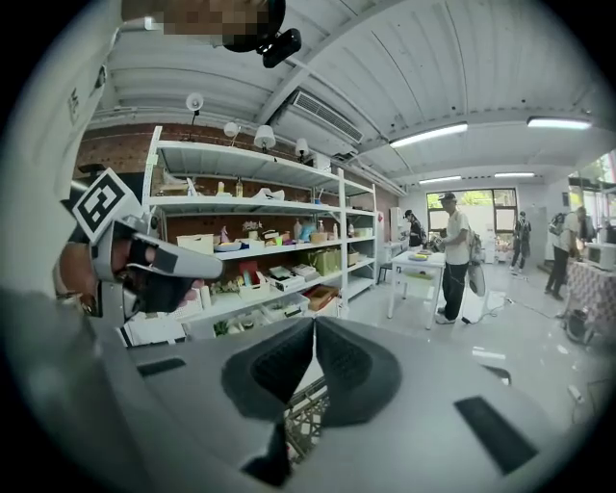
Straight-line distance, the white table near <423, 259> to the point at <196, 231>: 2.55 meters.
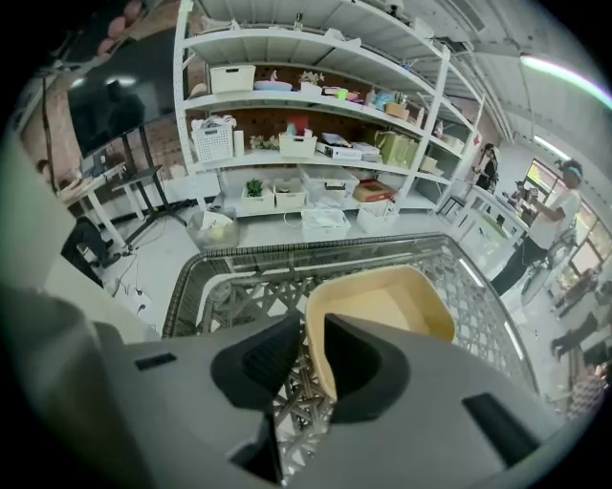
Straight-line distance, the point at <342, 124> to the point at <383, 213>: 1.08 meters.
